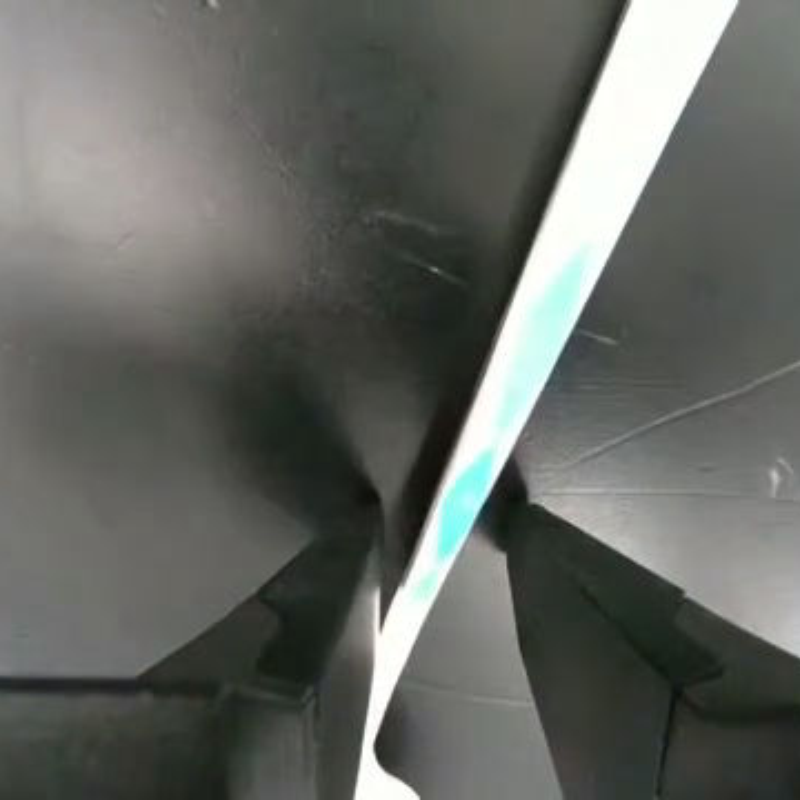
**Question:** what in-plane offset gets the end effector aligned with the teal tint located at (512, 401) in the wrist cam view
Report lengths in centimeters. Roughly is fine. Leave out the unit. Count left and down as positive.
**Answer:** [-1, -2]

